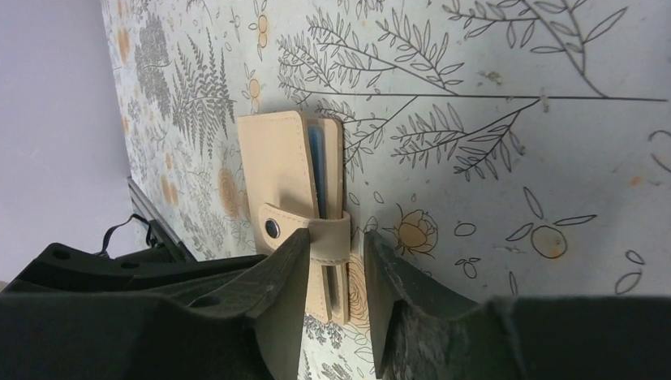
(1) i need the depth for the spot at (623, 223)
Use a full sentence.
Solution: Judging by eye, the spot at (623, 223) is 8.1 cm from the camera.
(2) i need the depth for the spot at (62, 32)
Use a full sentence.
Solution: Judging by eye, the spot at (62, 32) is 56.9 cm from the camera.
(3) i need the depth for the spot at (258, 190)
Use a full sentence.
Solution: Judging by eye, the spot at (258, 190) is 19.6 cm from the camera.
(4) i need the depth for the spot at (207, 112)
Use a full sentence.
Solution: Judging by eye, the spot at (207, 112) is 27.9 cm from the camera.
